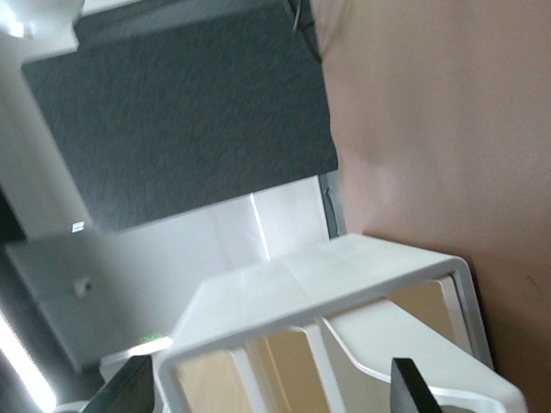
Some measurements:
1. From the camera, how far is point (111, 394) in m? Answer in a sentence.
Point (111, 394) is at a depth of 0.120 m.
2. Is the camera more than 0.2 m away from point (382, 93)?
yes
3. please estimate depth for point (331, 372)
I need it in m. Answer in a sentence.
Point (331, 372) is at a depth of 0.346 m.
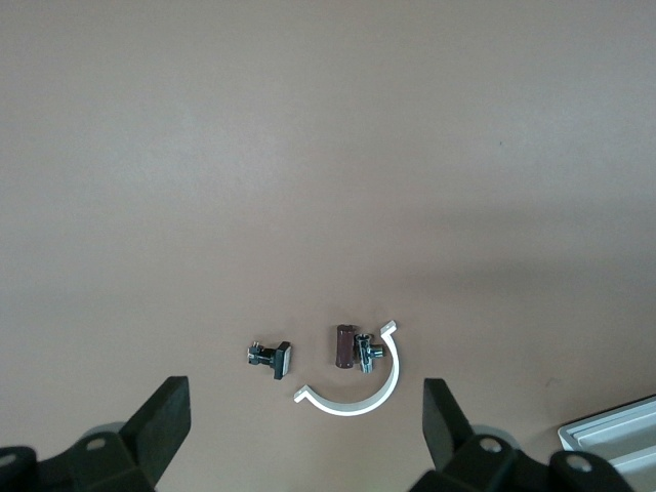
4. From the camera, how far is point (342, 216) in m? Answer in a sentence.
Point (342, 216) is at a depth of 0.591 m.
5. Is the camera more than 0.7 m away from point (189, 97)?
no
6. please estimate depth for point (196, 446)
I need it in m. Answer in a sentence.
Point (196, 446) is at a depth of 0.663 m.
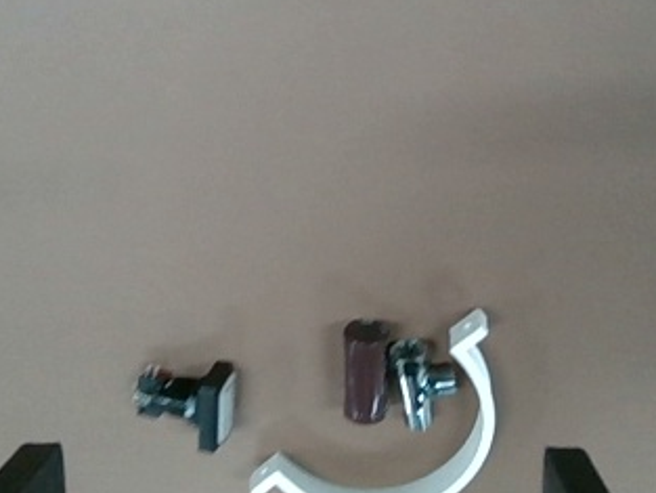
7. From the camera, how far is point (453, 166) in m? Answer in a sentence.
Point (453, 166) is at a depth of 0.481 m.
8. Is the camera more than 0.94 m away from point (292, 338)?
no
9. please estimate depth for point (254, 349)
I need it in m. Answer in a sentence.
Point (254, 349) is at a depth of 0.540 m.
